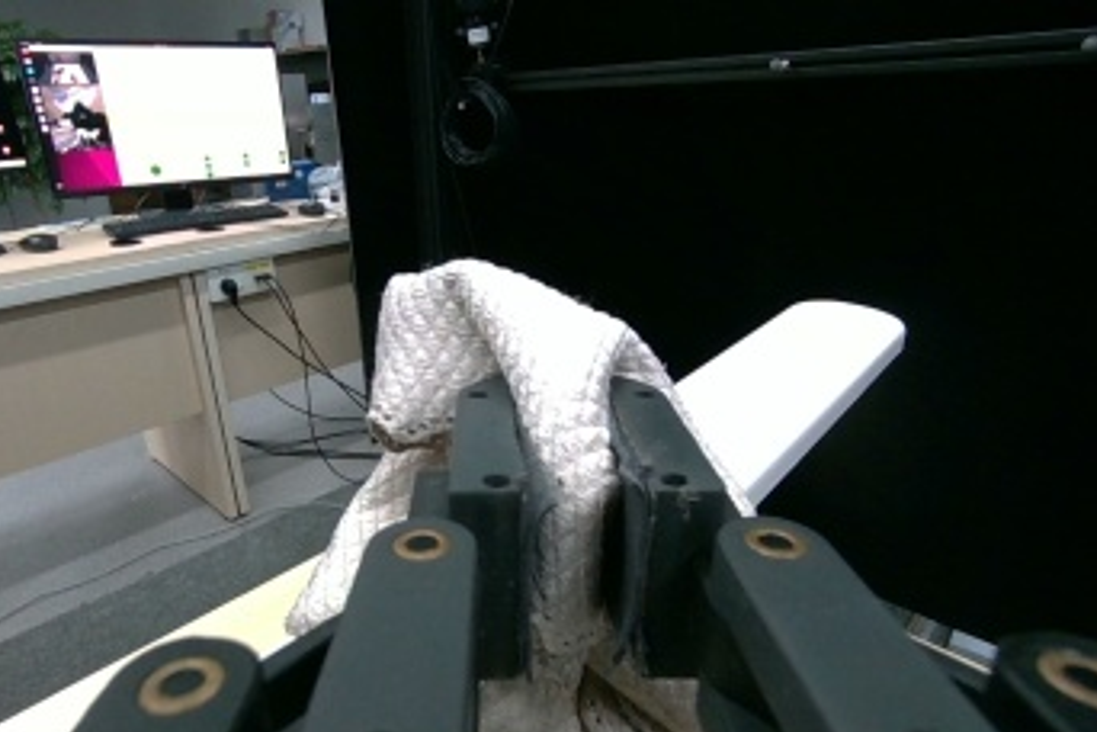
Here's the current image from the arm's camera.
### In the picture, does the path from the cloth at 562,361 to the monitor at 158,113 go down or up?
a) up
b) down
a) up

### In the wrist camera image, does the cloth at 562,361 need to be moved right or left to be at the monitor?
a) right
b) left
b) left

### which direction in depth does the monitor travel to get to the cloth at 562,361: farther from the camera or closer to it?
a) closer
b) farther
a) closer

